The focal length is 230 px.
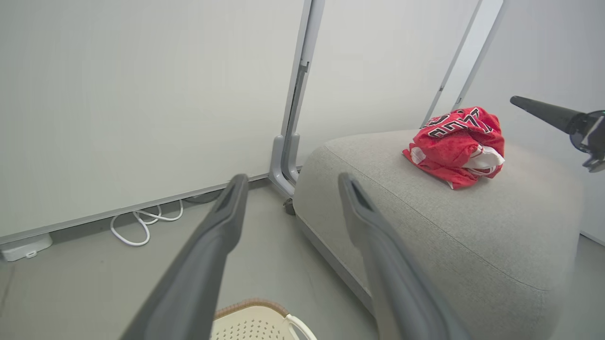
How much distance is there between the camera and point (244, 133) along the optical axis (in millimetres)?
739

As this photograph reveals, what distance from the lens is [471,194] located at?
17.63 inches

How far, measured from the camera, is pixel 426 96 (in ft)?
4.575

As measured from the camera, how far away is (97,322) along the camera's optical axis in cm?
43.6

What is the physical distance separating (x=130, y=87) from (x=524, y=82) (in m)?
1.661

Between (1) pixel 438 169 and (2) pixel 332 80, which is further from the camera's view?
(2) pixel 332 80

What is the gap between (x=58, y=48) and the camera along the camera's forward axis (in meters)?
0.388

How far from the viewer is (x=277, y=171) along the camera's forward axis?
908 millimetres

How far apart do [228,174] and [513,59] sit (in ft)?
4.966

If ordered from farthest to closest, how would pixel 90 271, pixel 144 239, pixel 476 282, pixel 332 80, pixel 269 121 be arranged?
pixel 332 80
pixel 269 121
pixel 144 239
pixel 90 271
pixel 476 282

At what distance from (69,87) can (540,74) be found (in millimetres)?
1774

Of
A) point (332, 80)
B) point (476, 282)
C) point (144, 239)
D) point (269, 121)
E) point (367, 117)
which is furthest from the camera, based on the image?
point (367, 117)

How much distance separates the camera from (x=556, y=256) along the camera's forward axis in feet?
1.158

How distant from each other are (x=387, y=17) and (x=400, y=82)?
0.359 metres

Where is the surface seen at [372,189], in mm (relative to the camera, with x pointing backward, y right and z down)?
(-477, 143, 53)

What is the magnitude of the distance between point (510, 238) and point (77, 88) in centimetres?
83.5

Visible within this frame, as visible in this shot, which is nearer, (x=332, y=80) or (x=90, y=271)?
(x=90, y=271)

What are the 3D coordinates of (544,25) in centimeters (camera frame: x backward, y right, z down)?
(-102.0, 115.1, -66.4)

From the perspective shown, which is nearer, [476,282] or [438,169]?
[476,282]

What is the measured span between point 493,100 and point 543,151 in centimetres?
36.1

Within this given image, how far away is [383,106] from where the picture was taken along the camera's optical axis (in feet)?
3.815

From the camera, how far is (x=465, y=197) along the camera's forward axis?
439mm

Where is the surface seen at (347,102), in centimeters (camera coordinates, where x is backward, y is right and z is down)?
(-98.2, 19.0, -26.1)
